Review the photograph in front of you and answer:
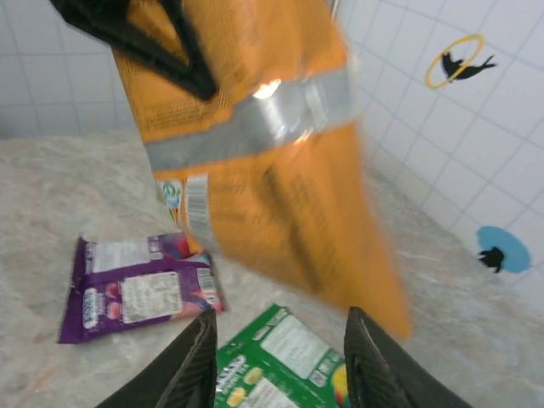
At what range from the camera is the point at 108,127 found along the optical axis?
0.691m

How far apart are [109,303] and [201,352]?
0.324 metres

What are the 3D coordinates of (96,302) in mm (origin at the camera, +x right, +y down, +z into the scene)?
(-187, 102, 346)

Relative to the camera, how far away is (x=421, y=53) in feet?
1.940

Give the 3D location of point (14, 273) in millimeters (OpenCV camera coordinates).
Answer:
(-300, 79, 378)

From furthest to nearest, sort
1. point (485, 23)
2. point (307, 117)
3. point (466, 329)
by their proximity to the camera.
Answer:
point (485, 23), point (466, 329), point (307, 117)

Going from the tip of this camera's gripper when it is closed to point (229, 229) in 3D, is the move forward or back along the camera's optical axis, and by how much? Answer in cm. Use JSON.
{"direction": "forward", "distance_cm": 3.8}

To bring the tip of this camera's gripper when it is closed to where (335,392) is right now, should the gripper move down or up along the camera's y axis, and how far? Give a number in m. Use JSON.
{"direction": "down", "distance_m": 0.143}

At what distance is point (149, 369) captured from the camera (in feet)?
0.203

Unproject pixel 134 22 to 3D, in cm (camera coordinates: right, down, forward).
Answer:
(-6.8, -8.8, 15.9)

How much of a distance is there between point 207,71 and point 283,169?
6.6 centimetres

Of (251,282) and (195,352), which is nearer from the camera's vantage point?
(195,352)

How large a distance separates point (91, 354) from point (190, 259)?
5.46 inches

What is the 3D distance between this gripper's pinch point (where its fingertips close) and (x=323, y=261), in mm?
24

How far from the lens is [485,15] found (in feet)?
1.615

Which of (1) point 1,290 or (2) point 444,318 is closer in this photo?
(1) point 1,290

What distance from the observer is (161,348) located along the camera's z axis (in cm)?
34.6

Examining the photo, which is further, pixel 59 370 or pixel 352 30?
pixel 352 30

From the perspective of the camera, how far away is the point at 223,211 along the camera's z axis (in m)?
0.135

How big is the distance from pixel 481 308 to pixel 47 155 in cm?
71.3

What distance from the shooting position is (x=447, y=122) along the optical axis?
1.890ft

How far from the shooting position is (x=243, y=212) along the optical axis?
124 millimetres

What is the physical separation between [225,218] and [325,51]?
0.072 meters

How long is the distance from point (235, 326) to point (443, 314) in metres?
0.281

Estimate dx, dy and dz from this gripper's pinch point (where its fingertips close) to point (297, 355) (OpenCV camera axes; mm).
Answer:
(21, 119, 243)

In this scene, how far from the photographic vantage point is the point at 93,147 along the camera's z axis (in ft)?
1.910

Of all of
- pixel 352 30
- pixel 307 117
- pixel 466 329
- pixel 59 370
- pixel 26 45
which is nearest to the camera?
pixel 307 117
